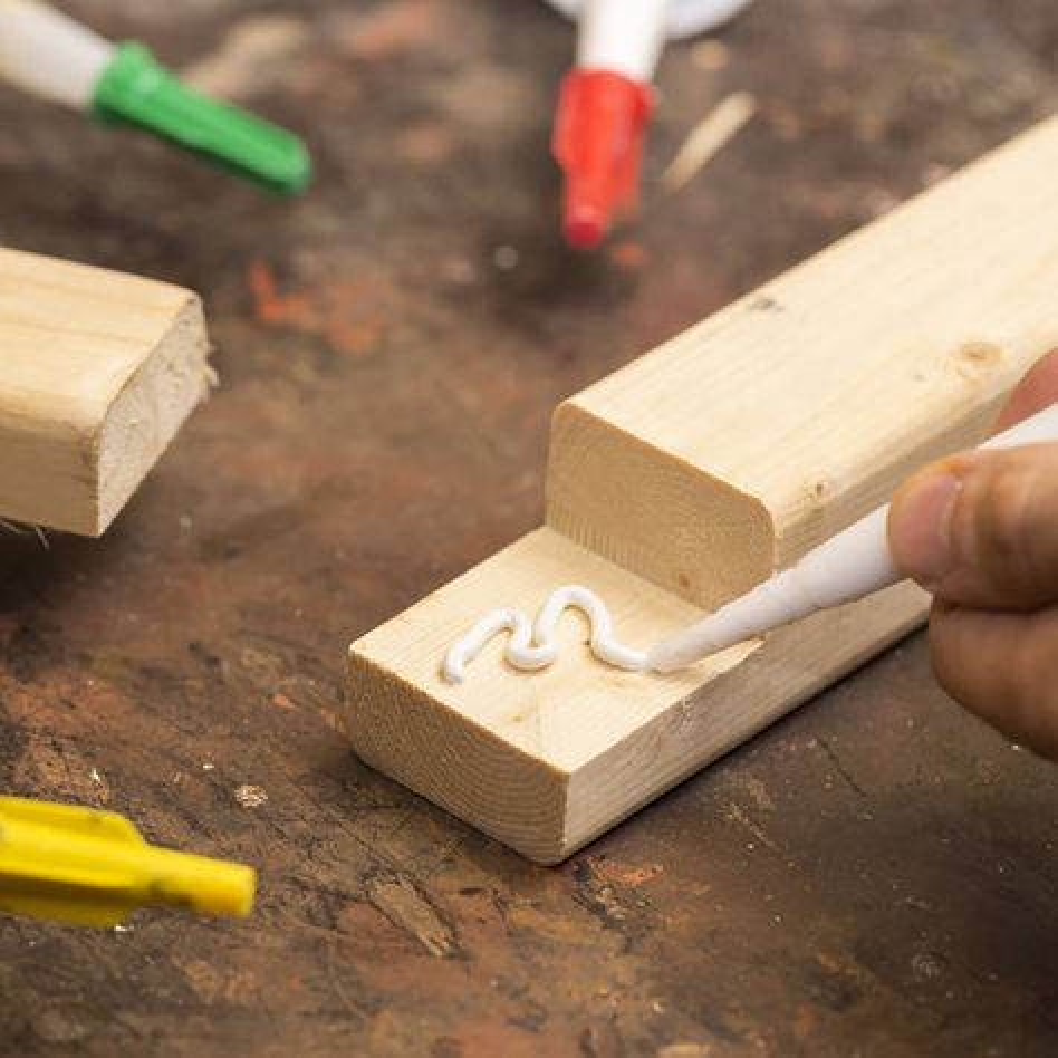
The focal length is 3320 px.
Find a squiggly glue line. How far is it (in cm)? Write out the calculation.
Position in the image: (543, 637)
Edges: (449, 648), (643, 650)
Span in pixels = √((643 - 449)² + (650 - 648)²) = 194 px
Actual span ≈ 3.0 cm
Distance from the camera = focal length × actual span / span in pixels = 3320 × 3.0 / 194 = 51.3 cm
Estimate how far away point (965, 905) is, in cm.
50.0
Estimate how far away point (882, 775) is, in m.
0.52
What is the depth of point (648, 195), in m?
0.66
